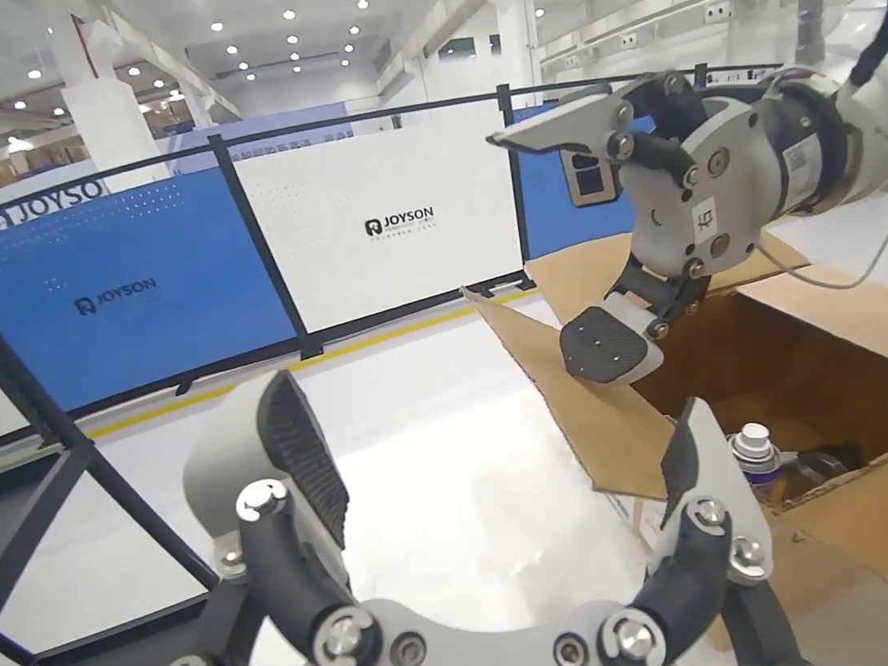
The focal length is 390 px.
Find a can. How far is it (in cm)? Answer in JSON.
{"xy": [752, 440], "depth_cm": 28.1}
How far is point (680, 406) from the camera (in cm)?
46.7
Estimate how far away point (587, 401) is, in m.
0.20
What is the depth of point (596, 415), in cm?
19.2
